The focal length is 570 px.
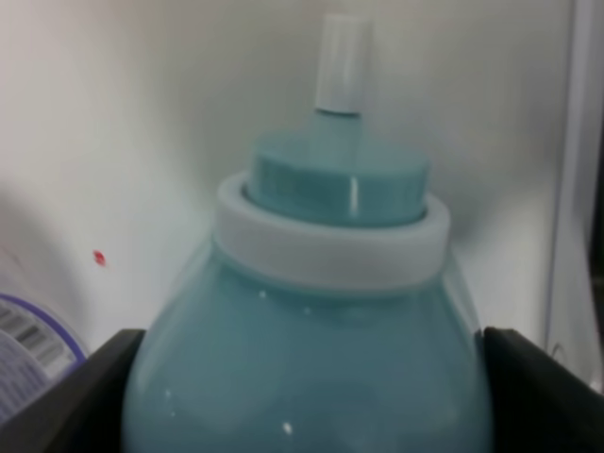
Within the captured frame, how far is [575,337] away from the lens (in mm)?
155

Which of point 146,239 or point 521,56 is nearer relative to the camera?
point 521,56

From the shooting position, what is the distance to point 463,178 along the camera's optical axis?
0.497 ft

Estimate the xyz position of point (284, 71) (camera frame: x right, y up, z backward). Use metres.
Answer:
(-0.005, 0.041, -0.152)

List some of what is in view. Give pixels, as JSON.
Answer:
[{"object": "sharpener", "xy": [331, 282]}]

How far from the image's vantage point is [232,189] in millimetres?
165

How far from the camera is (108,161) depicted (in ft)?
0.556

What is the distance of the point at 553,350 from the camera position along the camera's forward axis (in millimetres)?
160

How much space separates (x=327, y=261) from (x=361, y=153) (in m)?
0.031

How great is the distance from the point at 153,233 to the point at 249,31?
66 millimetres

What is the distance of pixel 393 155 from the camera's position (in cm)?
15.3

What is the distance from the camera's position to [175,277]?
176mm

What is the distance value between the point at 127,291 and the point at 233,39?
84 millimetres

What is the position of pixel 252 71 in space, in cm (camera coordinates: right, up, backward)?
(-1.4, 4.2, -15.4)

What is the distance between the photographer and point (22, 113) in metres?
0.170

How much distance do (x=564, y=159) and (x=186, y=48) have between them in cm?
10.2
